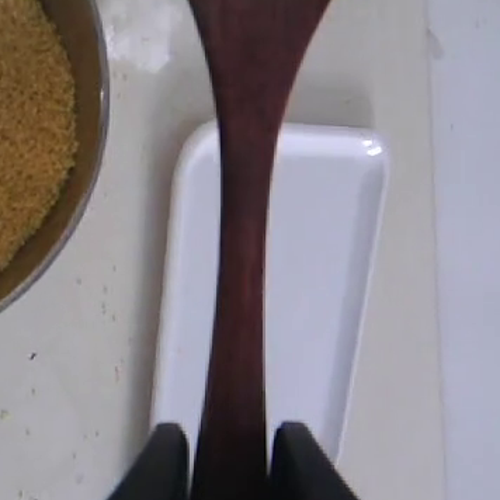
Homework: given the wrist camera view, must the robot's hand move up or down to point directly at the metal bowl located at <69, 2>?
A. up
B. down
A. up
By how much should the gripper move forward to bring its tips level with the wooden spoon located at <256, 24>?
1.1 cm
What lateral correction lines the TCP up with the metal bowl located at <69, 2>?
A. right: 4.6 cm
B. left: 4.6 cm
B. left: 4.6 cm
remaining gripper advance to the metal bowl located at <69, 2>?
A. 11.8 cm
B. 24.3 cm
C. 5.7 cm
A. 11.8 cm
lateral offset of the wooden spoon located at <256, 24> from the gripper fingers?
Right: 0.4 cm
